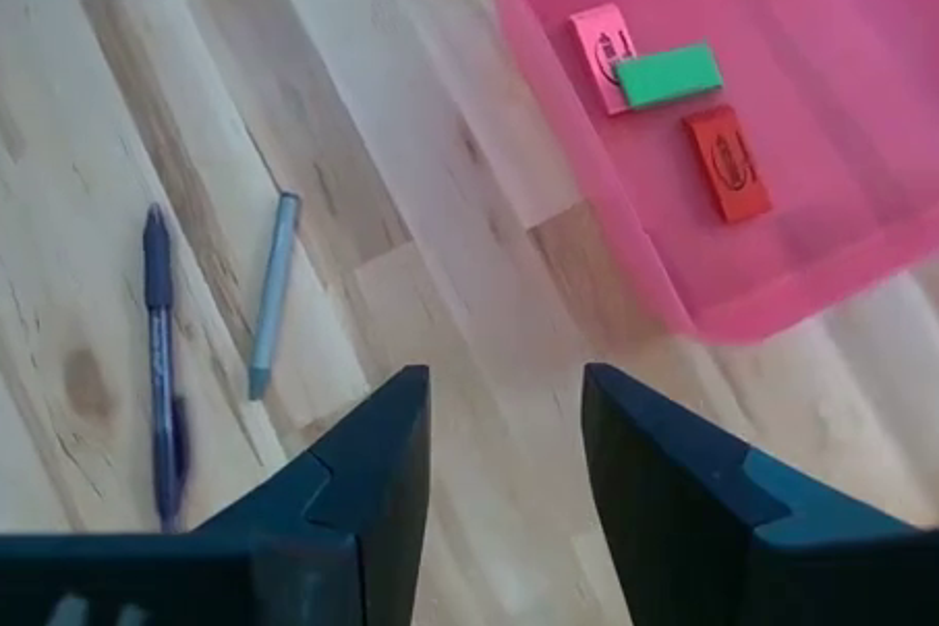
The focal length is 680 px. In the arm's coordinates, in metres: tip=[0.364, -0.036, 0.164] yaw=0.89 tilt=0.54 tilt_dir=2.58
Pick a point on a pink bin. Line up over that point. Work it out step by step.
Pink bin: pixel (896, 19)
Where the gripper would land: (506, 395)
Gap right in the picture ≈ 0.174 m
Gap up in the picture ≈ 0.163 m
Picture right, in the arm's axes = (cos(yaw), sin(yaw)) = (cos(0.89), sin(0.89)) = (0.629, 0.777)
Picture up, in the arm's axes = (-sin(yaw), cos(yaw)) = (-0.777, 0.629)
Move = gap right × picture right + gap up × picture up = 0.174 × (0.629, 0.777) + 0.163 × (-0.777, 0.629) = (-0.017, 0.238) m
Goal = tip + move = (0.364, -0.036) + (-0.017, 0.238) = (0.347, 0.202) m
Length of the move = √((-0.017)² + 0.238²) = 0.239 m
Lined up before moving (within 0.02 m)? 0.239 ≥ 0.02, so no
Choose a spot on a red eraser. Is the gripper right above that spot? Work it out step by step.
Red eraser: pixel (734, 179)
Where the gripper would land: (506, 395)
Gap right in the picture ≈ 0.097 m
Gap up in the picture ≈ 0.089 m
Picture right, in the arm's axes = (cos(yaw), sin(yaw)) = (cos(0.89), sin(0.89)) = (0.629, 0.777)
Picture up, in the arm's axes = (-sin(yaw), cos(yaw)) = (-0.777, 0.629)
Move = gap right × picture right + gap up × picture up = 0.097 × (0.629, 0.777) + 0.089 × (-0.777, 0.629) = (-0.008, 0.131) m
Goal = tip + move = (0.364, -0.036) + (-0.008, 0.131) = (0.356, 0.095) m
Length of the move = √((-0.008)² + 0.131²) = 0.131 m
Lined up (within 0.02 m)? 0.131 ≥ 0.02, so no
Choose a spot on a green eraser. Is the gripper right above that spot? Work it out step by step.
Green eraser: pixel (674, 75)
Where the gripper would land: (506, 395)
Gap right in the picture ≈ 0.073 m
Gap up in the picture ≈ 0.132 m
Picture right, in the arm's axes = (cos(yaw), sin(yaw)) = (cos(0.89), sin(0.89)) = (0.629, 0.777)
Picture up, in the arm's axes = (-sin(yaw), cos(yaw)) = (-0.777, 0.629)
Move = gap right × picture right + gap up × picture up = 0.073 × (0.629, 0.777) + 0.132 × (-0.777, 0.629) = (-0.057, 0.140) m
Goal = tip + move = (0.364, -0.036) + (-0.057, 0.140) = (0.307, 0.104) m
Length of the move = √((-0.057)² + 0.140²) = 0.151 m
Lined up (within 0.02 m)? 0.151 ≥ 0.02, so no
